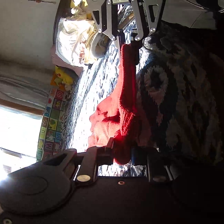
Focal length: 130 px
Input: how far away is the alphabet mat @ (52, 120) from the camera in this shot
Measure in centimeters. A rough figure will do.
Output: Approximately 185 centimeters
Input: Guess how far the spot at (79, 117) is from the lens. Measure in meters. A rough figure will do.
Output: Approximately 0.89 meters
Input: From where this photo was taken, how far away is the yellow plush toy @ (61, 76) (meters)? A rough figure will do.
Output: Approximately 1.89 meters
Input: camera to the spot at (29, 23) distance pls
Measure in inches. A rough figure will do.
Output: Approximately 43 inches
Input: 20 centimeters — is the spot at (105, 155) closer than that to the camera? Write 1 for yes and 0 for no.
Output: 1
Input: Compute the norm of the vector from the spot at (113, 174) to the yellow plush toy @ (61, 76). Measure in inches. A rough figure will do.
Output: Approximately 77 inches
